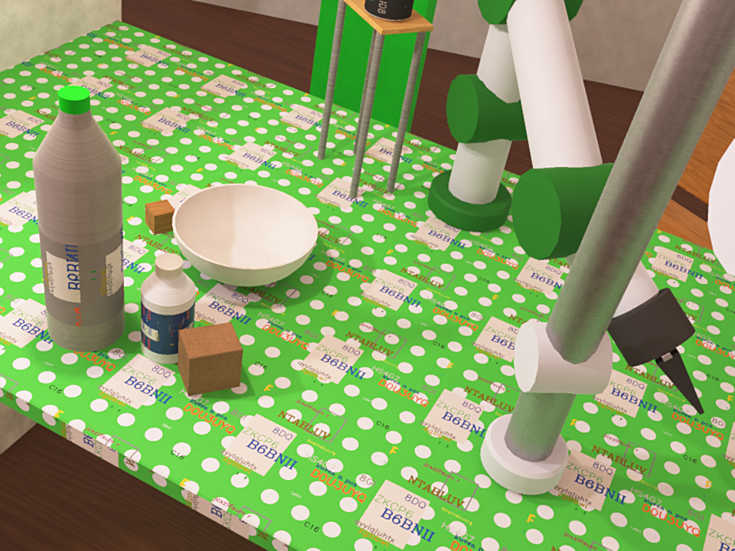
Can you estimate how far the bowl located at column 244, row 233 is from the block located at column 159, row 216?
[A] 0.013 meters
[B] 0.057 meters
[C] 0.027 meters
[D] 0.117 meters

D

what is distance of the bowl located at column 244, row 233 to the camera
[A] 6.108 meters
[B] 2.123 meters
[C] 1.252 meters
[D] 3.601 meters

C

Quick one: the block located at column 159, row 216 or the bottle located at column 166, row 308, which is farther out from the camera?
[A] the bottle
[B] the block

B

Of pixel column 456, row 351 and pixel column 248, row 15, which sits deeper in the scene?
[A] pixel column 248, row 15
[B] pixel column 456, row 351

A

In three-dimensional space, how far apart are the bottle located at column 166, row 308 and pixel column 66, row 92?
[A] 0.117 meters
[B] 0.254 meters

B

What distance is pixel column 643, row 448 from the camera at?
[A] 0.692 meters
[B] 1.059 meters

B

